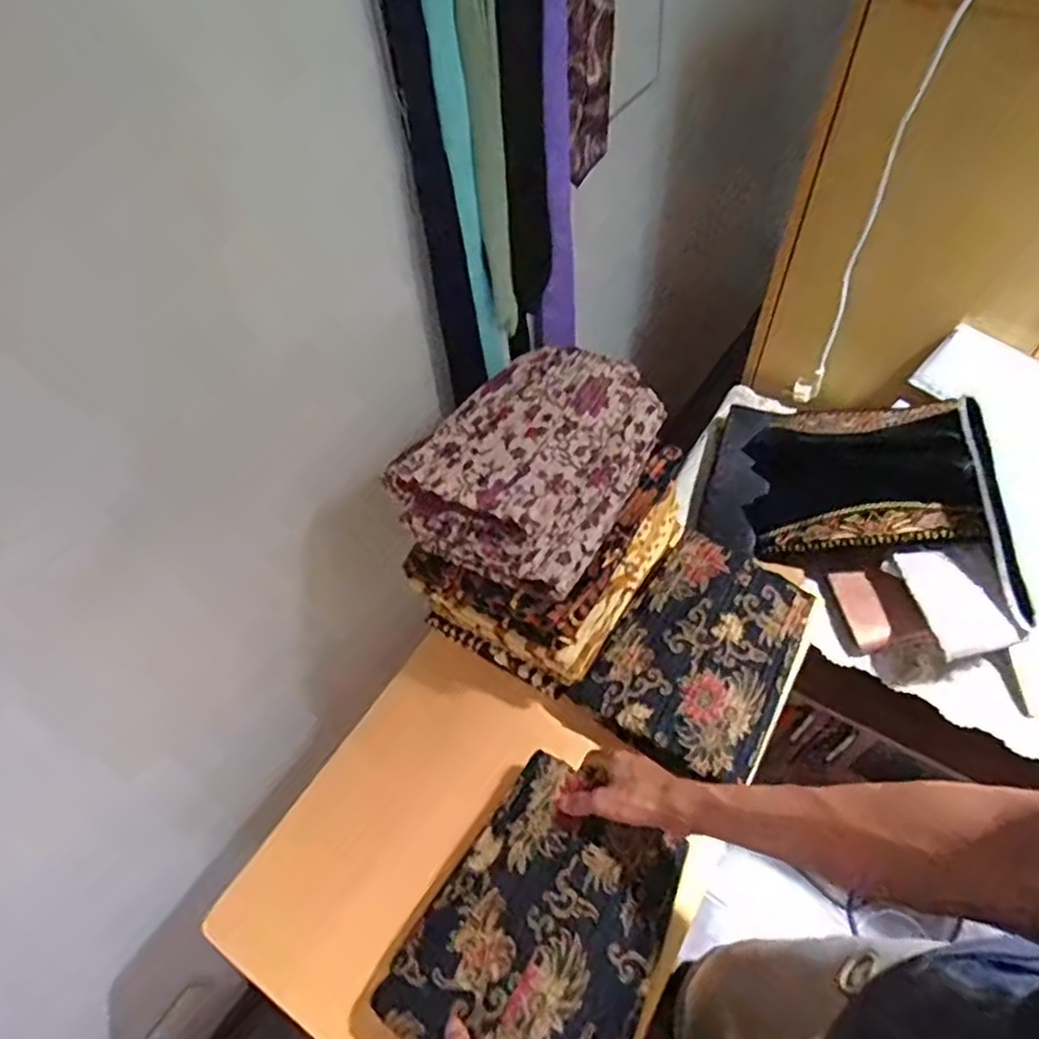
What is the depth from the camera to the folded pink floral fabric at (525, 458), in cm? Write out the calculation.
Opposite edges: (584, 349), (457, 567)
Physical size parallel to the image plane ~ 25.1 cm
Size in the image = sqrt((584 - 457)**2 + (567 - 349)**2) = 252 px
Focal length ~ 670 px
Depth = focal length * physical size / size in the image = 670 * 25.1 / 252 = 66.7 cm
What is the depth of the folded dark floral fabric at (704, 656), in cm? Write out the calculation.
Opposite edges: (763, 567), (644, 754)
Physical size parallel to the image plane ~ 24.3 cm
Size in the image = sqrt((763 - 644)**2 + (754 - 567)**2) = 222 px
Depth = focal length * physical size / size in the image = 670 * 24.3 / 222 = 73.3 cm
